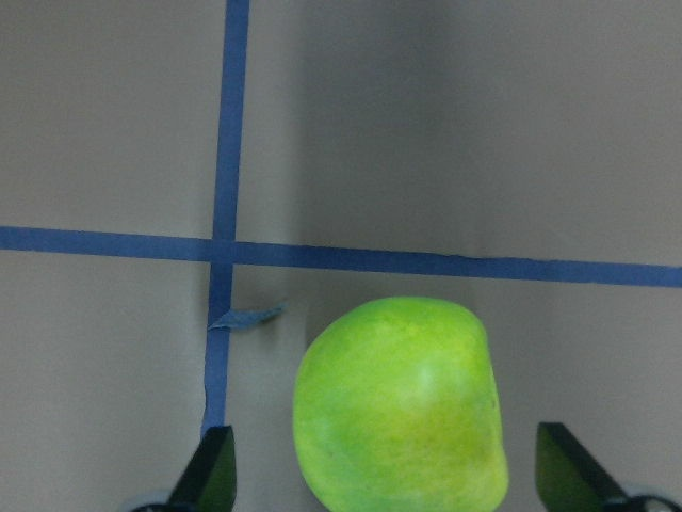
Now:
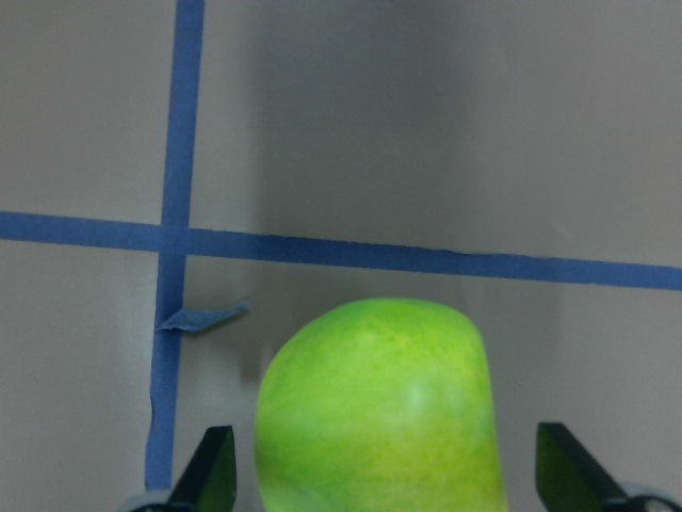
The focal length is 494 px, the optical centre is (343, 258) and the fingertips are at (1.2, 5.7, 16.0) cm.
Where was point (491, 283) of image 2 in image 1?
[498, 284]
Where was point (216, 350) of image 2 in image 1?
[260, 344]
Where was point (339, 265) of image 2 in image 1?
[363, 270]
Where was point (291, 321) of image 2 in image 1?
[323, 318]
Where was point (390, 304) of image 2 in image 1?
[404, 301]
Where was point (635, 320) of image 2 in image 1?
[633, 315]
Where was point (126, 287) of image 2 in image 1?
[184, 292]
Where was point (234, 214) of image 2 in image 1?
[274, 229]
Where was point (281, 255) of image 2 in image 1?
[314, 263]
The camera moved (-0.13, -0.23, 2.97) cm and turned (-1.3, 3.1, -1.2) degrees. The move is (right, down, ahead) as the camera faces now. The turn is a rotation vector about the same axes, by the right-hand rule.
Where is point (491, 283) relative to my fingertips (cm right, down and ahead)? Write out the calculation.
Match in image 1: (498, 284)
Lens distortion: small
Without the rotation = (498, 284) rotated by (1.3, -3.1, 1.2) degrees = (469, 275)
Shift in x = 469 − 491 = -22 px
Pixels from centre = 469 − 343 = 126 px
Depth = (focal length × move right − pixels from centre × move ahead) / shift = (494 × (-0.13) − 126 × 2.97) / (-22) = (-64.22 − 374.22) / (-22) = -438.44 / (-22) = 19.9 cm
Right of the camera = (x − centre x) × depth / focal length = (491 − 343) × 19.9 / 494 = 6.0 cm
Down from the camera = (y − centre y) × depth / focal length = (283 − 258) × 19.9 / 494 = 1.0 cm
From the fingertips = (right, down, depth) − fingertips = (6.0, 1.0, 19.9) − (1.2, 5.7, 16.0) = (4.8, -4.7, 3.9) cm
Between the fingers? no
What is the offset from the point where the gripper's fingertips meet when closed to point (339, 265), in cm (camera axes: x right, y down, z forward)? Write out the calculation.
Match in image 1: (363, 270)
Lens distortion: small
Without the rotation = (363, 270) rotated by (1.3, -3.1, 1.2) degrees = (336, 259)
Shift in y = 259 − 265 = -6 px, too small to triangulate
Depth by eye ≈ 19.1 cm
Right of the camera = (x − centre x) × depth / focal length = (339 − 343) × 19.1 / 494 = -0.2 cm
Down from the camera = (y − centre y) × depth / focal length = (265 − 258) × 19.1 / 494 = 0.3 cm
From the fingertips = (right, down, depth) − fingertips = (-0.2, 0.3, 19.1) − (1.2, 5.7, 16.0) = (-1.4, -5.4, 3.1) cm
Between the fingers? no
